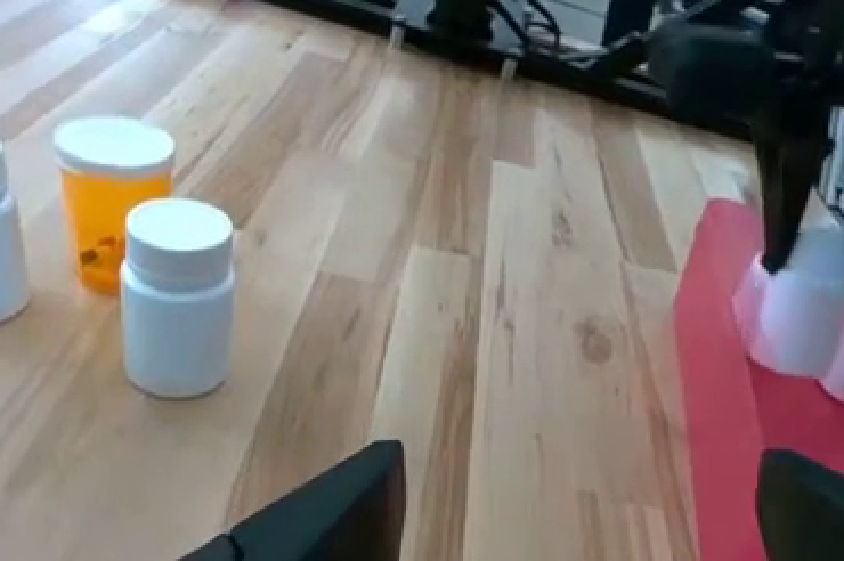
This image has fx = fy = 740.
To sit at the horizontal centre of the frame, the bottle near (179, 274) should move right.
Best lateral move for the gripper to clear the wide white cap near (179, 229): right.
